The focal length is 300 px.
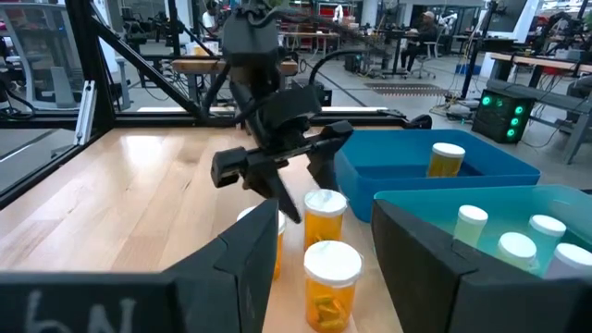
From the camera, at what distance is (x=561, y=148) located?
2.546 m

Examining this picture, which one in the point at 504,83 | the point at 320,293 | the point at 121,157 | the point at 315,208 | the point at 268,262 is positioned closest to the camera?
the point at 268,262

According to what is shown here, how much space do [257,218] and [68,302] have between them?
0.055 m

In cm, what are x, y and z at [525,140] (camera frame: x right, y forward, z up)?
(210.9, 268.7, 24.4)

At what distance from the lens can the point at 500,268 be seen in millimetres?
58

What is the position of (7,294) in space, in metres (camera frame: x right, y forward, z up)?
(-0.033, 0.034, -0.015)

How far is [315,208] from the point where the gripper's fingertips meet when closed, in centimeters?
18.8

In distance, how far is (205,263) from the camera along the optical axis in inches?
2.44

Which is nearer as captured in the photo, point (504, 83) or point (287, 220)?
point (287, 220)

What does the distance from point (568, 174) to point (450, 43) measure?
8.528 ft

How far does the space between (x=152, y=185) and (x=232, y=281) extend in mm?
440

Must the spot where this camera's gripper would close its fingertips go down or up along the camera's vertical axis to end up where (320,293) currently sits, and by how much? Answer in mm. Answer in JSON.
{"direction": "down", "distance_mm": 80}

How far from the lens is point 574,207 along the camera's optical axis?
13.53 inches

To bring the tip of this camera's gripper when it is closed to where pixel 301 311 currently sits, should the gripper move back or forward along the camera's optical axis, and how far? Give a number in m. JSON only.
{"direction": "forward", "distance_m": 0.154}

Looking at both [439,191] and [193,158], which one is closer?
[439,191]

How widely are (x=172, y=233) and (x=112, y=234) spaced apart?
70 millimetres

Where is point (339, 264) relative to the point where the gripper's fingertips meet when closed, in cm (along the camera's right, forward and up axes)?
(2.3, 11.9, -5.7)

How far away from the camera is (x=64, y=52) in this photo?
2.307 metres

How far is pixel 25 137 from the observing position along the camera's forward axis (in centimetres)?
67.8

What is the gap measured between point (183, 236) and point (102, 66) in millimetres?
531

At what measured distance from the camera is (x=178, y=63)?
5.880ft

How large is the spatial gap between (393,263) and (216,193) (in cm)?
37.3

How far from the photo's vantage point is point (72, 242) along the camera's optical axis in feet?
1.080

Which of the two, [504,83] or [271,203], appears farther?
[504,83]

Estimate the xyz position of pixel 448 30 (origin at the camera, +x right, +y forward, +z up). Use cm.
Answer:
(206.3, 397.9, 185.5)

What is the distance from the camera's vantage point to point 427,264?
0.067m

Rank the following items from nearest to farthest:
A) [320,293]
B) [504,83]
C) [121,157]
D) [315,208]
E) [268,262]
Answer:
[268,262], [320,293], [315,208], [121,157], [504,83]
